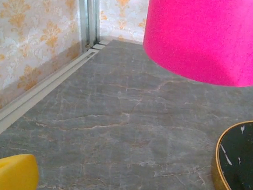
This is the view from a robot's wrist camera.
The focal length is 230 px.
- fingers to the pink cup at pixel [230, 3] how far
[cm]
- 7.8 cm.
